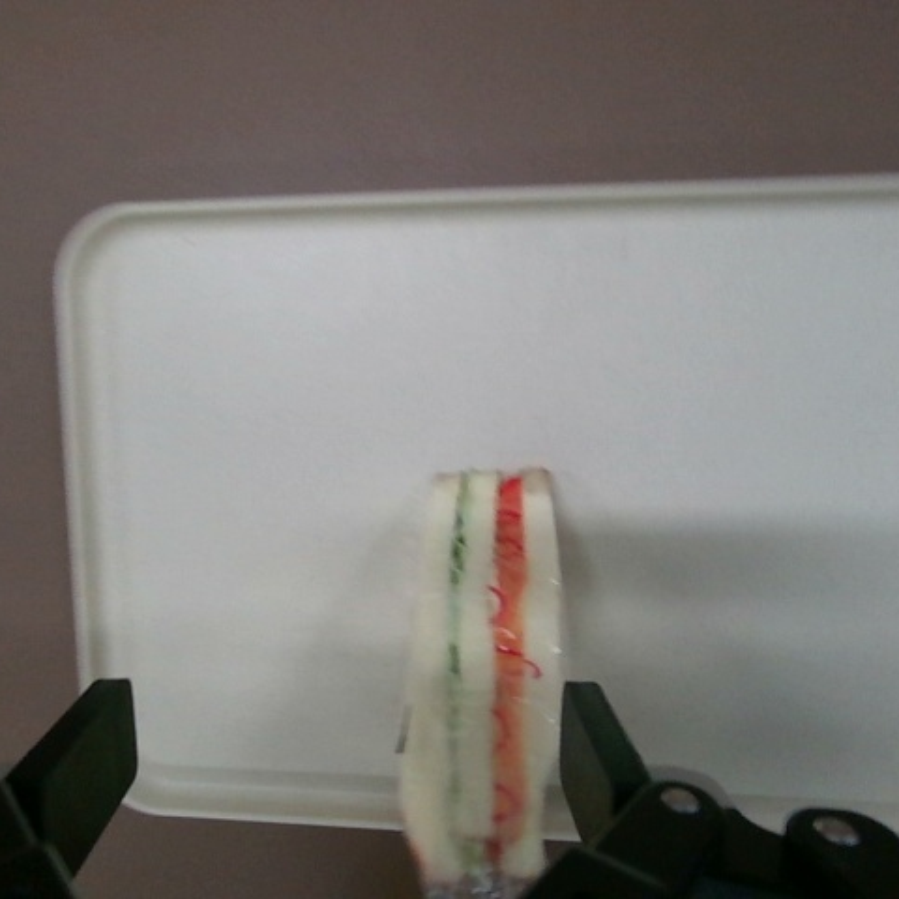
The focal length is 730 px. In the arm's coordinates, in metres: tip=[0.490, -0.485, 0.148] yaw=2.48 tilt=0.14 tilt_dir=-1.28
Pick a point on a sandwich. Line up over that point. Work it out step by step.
Sandwich: pixel (487, 677)
Going straight down, the gripper lands at: (418, 553)
Error right in the image ≈ 0.030 m
Error up in the image ≈ -0.027 m
Image right, in the arm's axes = (cos(yaw), sin(yaw)) = (cos(2.48), sin(2.48)) = (-0.789, 0.614)
Image up, in the arm's axes = (-sin(yaw), cos(yaw)) = (-0.614, -0.789)
Move = error right × image right + error up × image up = 0.030 × (-0.789, 0.614) + (-0.027) × (-0.614, -0.789) = (-0.007, 0.040) m
Target = tip + move = (0.490, -0.485) + (-0.007, 0.040) = (0.483, -0.445) m
Length of the move = √((-0.007)² + 0.040²) = 0.041 m
Lined up before the move (within 0.02 m)? 0.041 ≥ 0.02, so no
